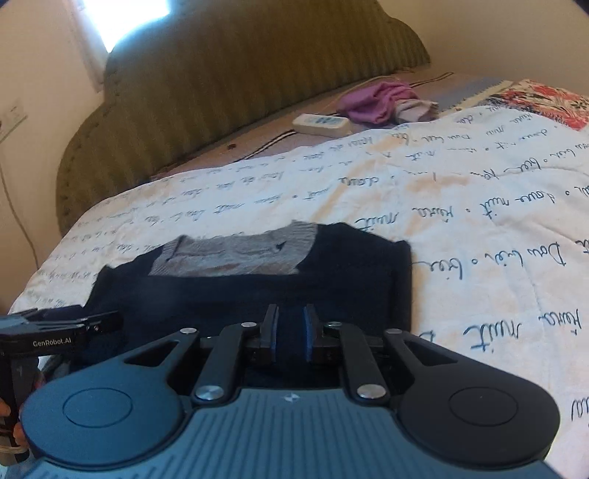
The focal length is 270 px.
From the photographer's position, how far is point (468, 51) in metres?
1.03

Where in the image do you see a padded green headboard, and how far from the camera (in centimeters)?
[239,85], 87.4 centimeters

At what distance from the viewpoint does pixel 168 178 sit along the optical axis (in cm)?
52.6

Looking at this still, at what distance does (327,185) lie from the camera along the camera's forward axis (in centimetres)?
33.0

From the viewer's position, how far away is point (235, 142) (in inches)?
34.08

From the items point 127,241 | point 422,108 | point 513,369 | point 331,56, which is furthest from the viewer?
point 331,56

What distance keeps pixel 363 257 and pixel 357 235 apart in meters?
0.03

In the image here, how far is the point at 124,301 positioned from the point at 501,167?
18.04 inches

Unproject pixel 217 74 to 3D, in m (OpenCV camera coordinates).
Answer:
(-0.264, -0.610, 0.812)

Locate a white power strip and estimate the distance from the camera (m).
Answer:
[322,123], 0.628 m

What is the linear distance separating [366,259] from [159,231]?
318 millimetres

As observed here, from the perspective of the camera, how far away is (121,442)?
0.04 meters

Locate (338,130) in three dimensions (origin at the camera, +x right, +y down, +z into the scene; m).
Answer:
(0.108, -0.270, 0.592)

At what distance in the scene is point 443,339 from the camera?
0.15 m

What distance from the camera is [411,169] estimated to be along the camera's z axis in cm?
29.6

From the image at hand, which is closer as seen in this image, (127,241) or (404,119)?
(127,241)

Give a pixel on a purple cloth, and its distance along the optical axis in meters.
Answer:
(375,101), 0.600 meters

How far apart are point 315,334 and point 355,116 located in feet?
2.20

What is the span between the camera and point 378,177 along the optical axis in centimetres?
30.1
